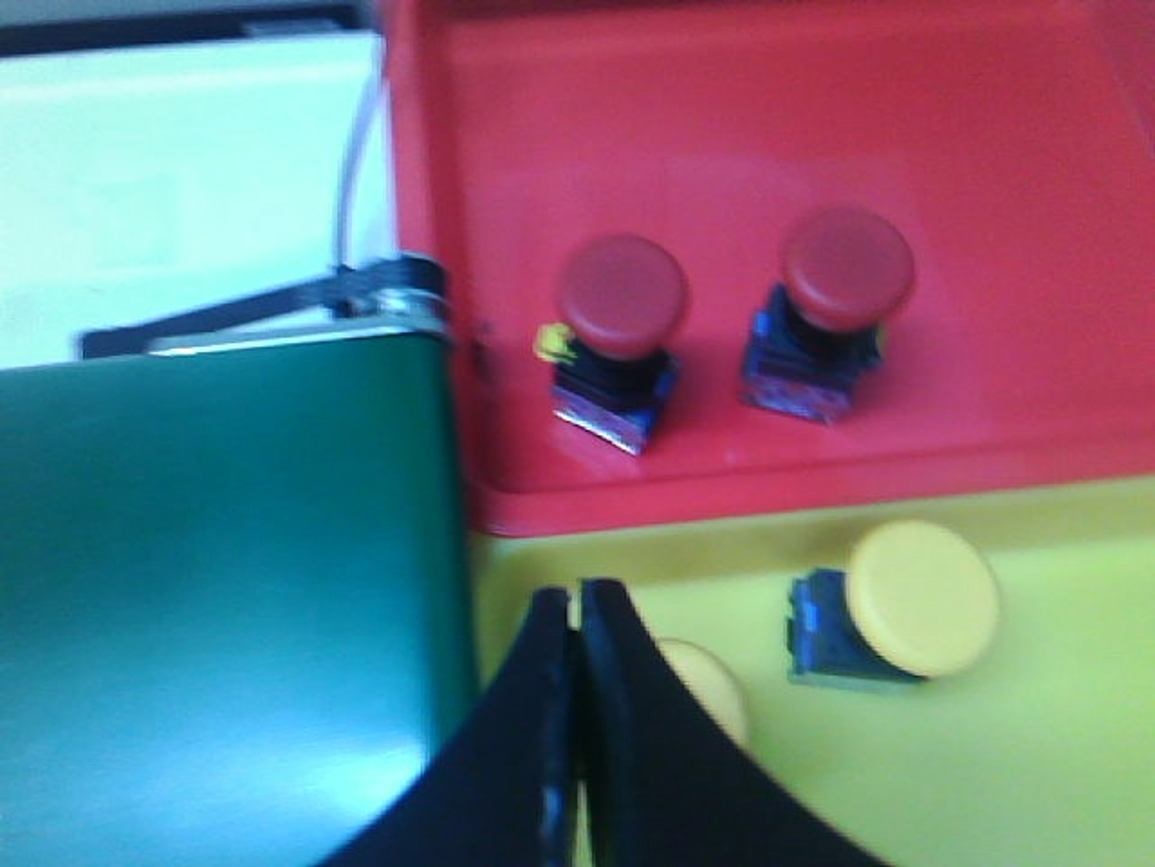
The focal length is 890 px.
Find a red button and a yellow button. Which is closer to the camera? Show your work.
Red button: at (849, 262), depth ≈ 25.5 cm
Yellow button: at (921, 586), depth ≈ 22.0 cm
Depths: 22.0 < 25.5
Closer: yellow button
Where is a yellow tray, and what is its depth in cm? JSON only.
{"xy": [1013, 763], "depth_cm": 27.7}
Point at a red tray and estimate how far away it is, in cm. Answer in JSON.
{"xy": [988, 125], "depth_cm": 37.7}
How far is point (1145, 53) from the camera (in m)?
0.373
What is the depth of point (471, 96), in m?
0.374
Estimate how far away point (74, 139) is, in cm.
36.1
